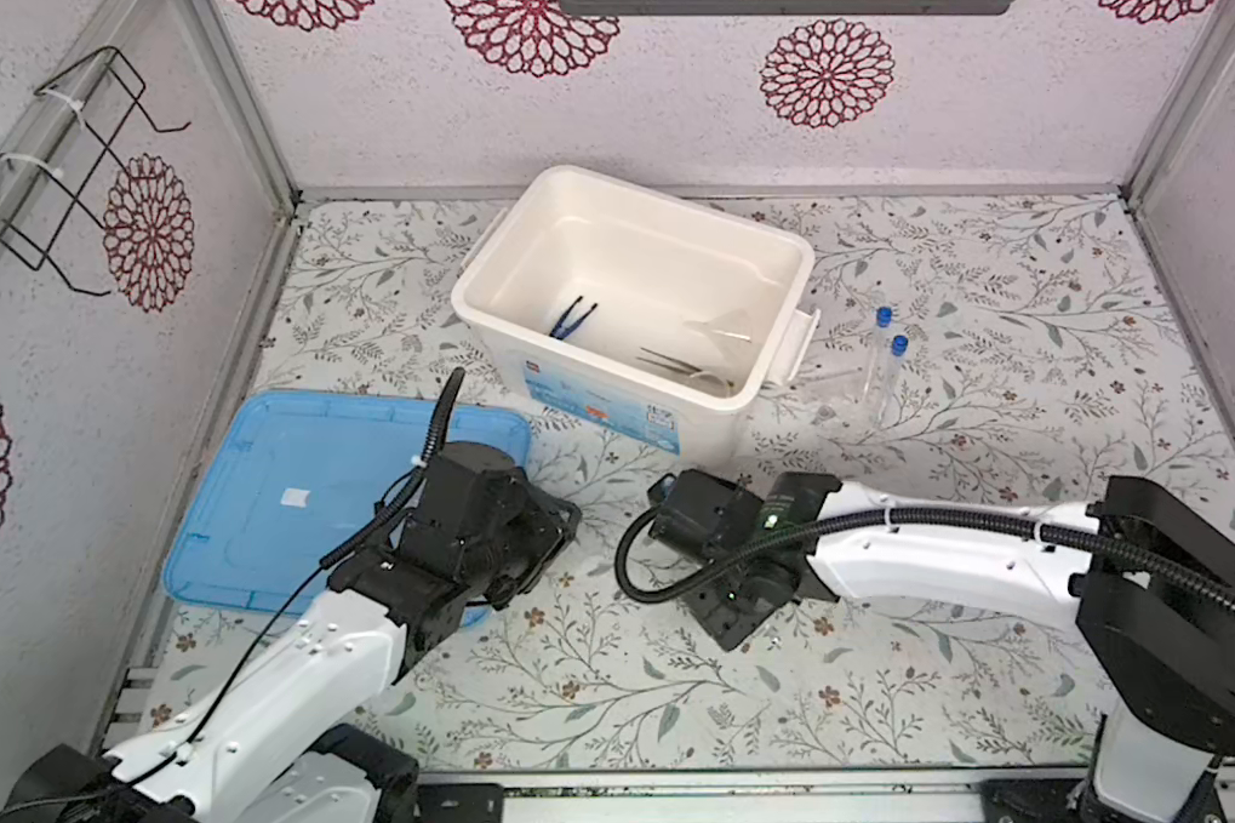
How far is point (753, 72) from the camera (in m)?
1.146
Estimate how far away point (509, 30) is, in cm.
109.2
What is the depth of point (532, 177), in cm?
101.5
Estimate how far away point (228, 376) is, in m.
1.112
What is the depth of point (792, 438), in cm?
100.4
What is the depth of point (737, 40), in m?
1.109
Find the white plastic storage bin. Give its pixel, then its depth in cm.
(598, 298), 111.8 cm
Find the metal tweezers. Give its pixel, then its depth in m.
(649, 355), 1.064 m
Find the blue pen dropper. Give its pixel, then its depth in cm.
(556, 331), 108.5 cm
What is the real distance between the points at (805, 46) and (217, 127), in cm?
73.8
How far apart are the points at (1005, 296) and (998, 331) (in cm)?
6.0
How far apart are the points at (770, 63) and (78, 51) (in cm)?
74.2
